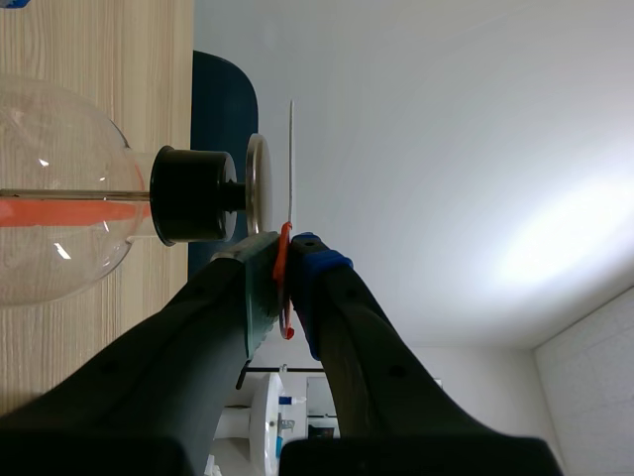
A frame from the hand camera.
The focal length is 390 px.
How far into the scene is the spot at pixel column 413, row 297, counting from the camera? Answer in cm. I'd say 203.0 centimetres.
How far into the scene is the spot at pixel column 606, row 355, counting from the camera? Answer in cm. I'd say 201.8 centimetres.
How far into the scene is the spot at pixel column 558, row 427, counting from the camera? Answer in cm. I'd say 233.2 centimetres.
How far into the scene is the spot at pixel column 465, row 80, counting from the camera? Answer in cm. I'd say 103.8 centimetres.
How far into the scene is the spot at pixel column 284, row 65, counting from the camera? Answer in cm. I'd say 101.8 centimetres.
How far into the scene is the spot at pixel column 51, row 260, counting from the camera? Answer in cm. I'd say 14.4 centimetres.
